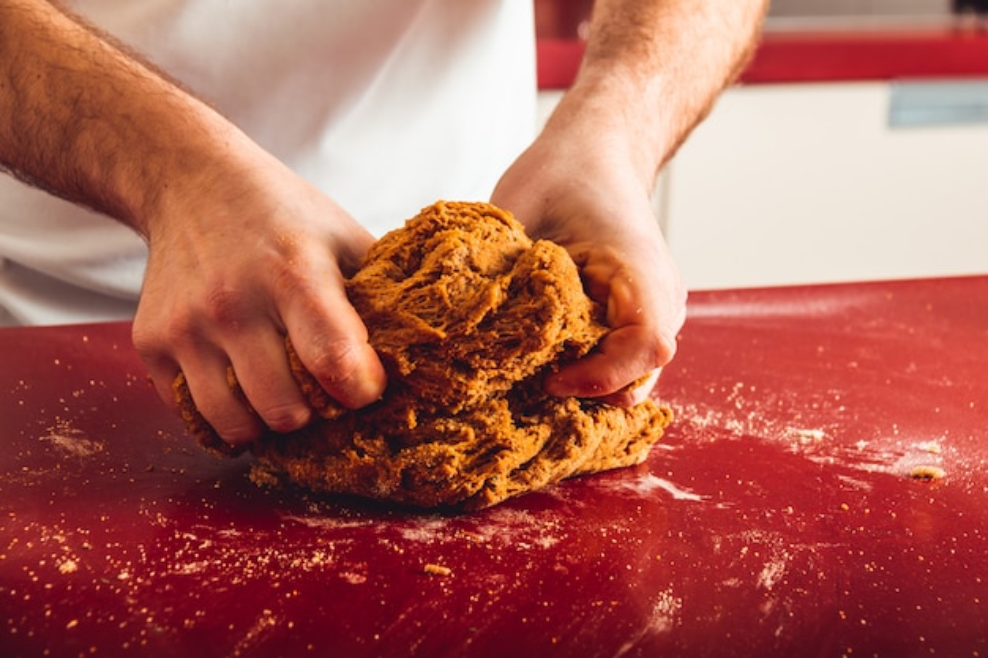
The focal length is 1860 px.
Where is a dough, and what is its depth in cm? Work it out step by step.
Position in the image: (460, 373)
Endpoints: (213, 448), (597, 316)
Size in the image = √((597 - 213)² + (448 - 316)²) = 406 px
Actual size ≈ 19.0 cm
Depth = focal length · actual size / size in the image = 1860 · 19.0 / 406 = 87.0 cm
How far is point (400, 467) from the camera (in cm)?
86.2
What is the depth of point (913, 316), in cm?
117.4
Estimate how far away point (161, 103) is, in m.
0.934
